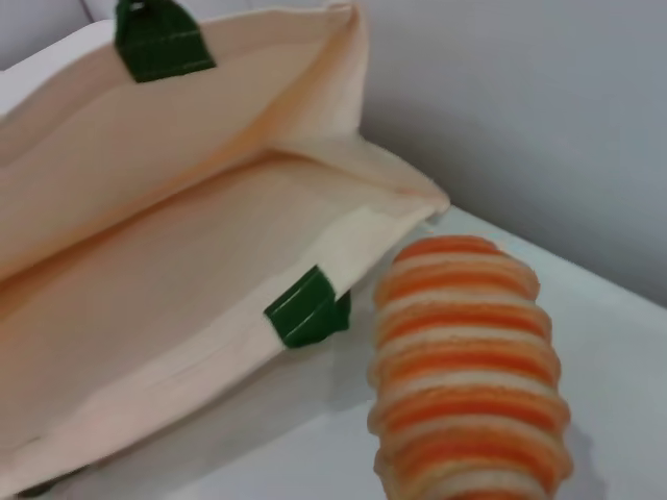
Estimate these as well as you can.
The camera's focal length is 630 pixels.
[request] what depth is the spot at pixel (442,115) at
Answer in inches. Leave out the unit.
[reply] 17.1
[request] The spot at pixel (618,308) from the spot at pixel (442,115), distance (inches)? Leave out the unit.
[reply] 6.8
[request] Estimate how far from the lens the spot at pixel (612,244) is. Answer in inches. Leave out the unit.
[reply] 15.4
